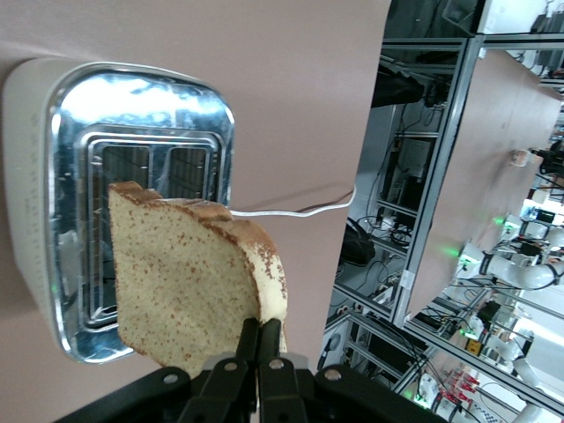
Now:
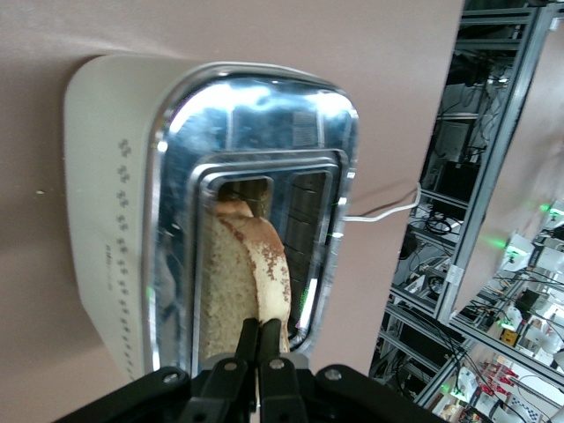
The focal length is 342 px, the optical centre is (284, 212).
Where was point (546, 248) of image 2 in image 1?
[495, 257]
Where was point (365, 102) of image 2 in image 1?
[291, 111]
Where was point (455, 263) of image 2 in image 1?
[407, 268]
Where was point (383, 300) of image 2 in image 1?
[327, 295]
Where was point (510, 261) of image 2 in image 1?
[463, 269]
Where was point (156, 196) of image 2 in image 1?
[52, 151]
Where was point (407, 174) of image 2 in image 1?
[341, 177]
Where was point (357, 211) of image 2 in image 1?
[292, 207]
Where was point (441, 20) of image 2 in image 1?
[364, 44]
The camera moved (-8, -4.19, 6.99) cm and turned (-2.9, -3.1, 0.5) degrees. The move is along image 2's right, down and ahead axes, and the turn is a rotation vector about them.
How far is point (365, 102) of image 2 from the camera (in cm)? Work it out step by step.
Same point in image 1: (291, 111)
Lens distortion: small
Corrected for the turn = (291, 111) rotated by (2.9, 3.1, -0.5) degrees = (309, 91)
Disparity in x = 309 - 365 = -56 px
Pixels from centre = 309 - 284 = 25 px
Depth = (focal length * move right - pixels from centre * move ahead) / disparity = (342 * (-8) - 25 * 6.99) / (-56) = (-2736 - 174.75) / (-56) = -2910.75 / (-56) = 52.0 cm
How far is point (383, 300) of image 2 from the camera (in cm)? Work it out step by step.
Same point in image 1: (327, 295)
Lens distortion: small
Corrected for the turn = (327, 295) rotated by (2.9, 3.1, -0.5) degrees = (346, 277)
Disparity in x = 346 - 383 = -37 px
Pixels from centre = 346 - 284 = 62 px
Depth = (focal length * move right - pixels from centre * move ahead) / disparity = (342 * (-8) - 62 * 6.99) / (-37) = (-2736 - 433.38) / (-37) = -3169.38 / (-37) = 85.7 cm
